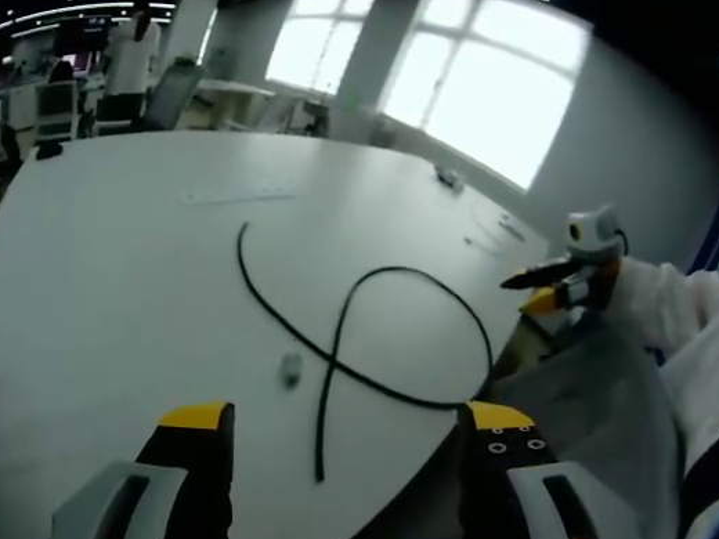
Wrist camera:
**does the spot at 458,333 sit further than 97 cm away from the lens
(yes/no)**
no

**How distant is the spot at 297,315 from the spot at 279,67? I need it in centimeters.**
431.2 cm

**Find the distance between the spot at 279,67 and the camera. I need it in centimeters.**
334.3 cm

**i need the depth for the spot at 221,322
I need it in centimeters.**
32.0 cm

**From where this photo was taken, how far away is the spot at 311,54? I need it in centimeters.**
295.9 cm

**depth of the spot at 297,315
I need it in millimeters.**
380 mm

